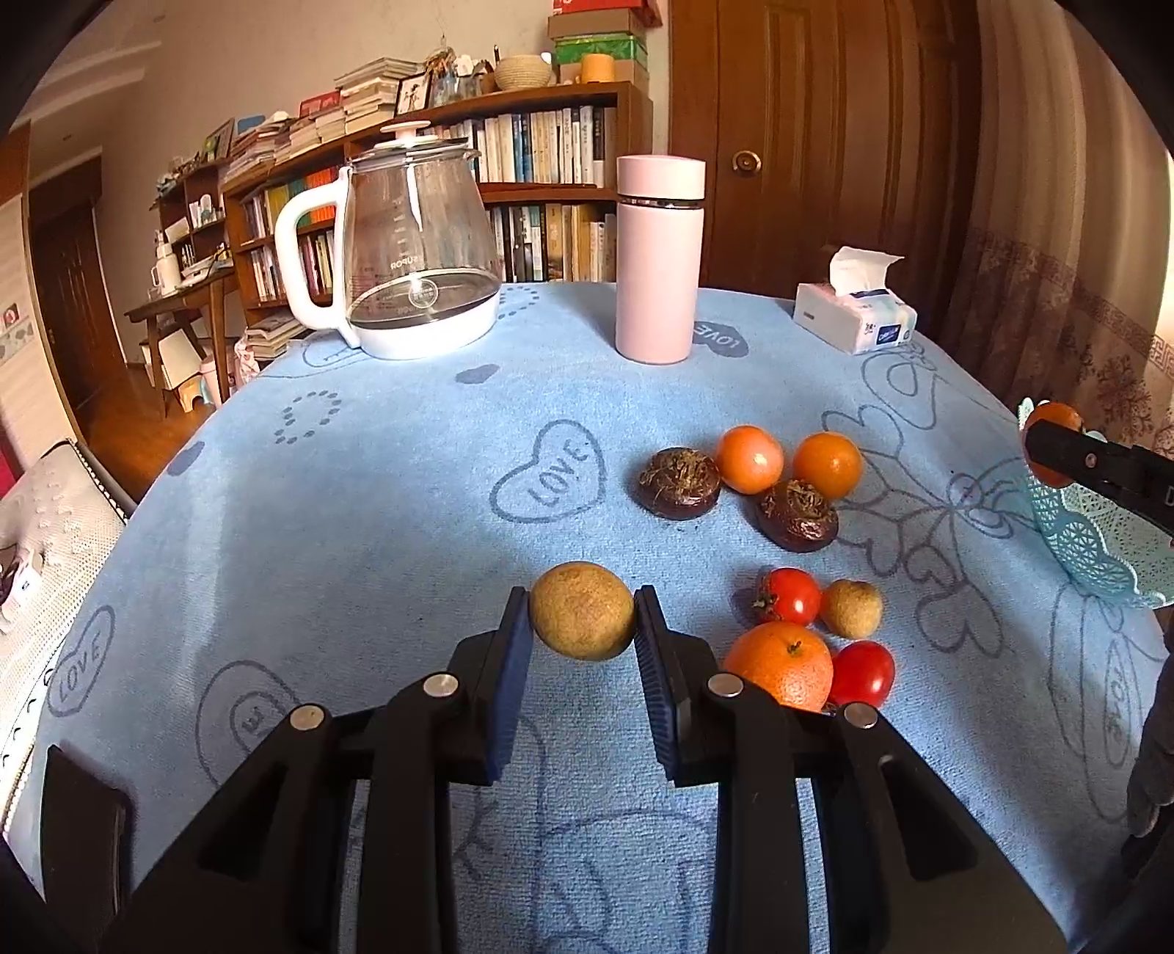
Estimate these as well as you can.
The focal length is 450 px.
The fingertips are 4 cm off the table.
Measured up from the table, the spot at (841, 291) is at 5 cm.
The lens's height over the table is 15 cm.
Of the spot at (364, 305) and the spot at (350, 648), the spot at (364, 305) is higher.
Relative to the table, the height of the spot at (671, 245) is 9 cm.
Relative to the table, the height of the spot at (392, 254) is 9 cm.
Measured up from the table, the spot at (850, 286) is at 6 cm.
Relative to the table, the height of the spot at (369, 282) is 7 cm.
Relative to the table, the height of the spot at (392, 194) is 14 cm.
